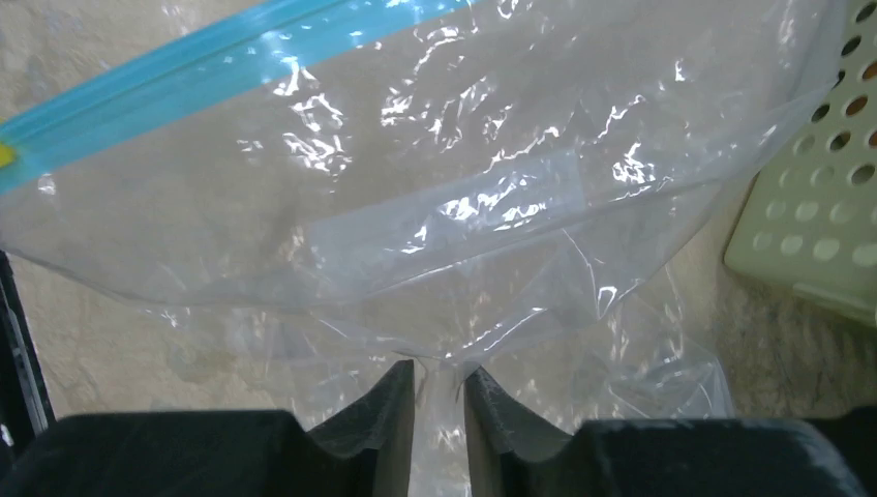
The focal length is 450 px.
**camera to the pale green basket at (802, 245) distance pls
(in centimetres)**
around 18 cm

**Camera view: the pale green basket left or right of the gripper?**
right

